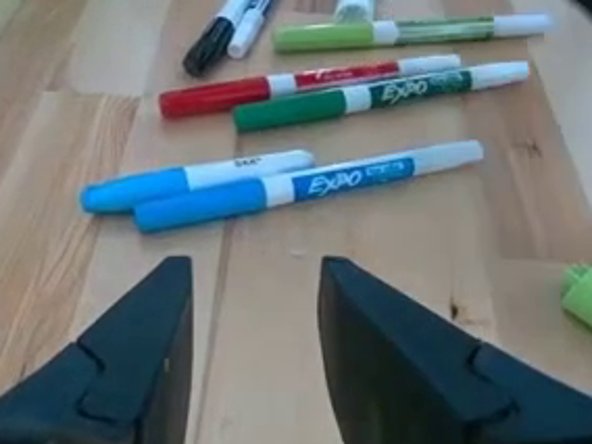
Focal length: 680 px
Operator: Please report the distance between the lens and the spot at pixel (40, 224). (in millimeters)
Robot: 238 millimeters
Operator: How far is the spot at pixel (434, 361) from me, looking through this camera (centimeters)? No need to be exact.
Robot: 8 centimeters
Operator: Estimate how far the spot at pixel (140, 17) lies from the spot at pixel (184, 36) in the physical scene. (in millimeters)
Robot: 29 millimeters
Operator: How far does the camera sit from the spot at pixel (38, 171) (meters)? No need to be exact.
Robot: 0.26 meters
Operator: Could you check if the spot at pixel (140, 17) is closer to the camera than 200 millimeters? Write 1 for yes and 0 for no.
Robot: 0
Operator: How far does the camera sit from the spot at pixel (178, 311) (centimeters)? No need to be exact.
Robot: 8 centimeters
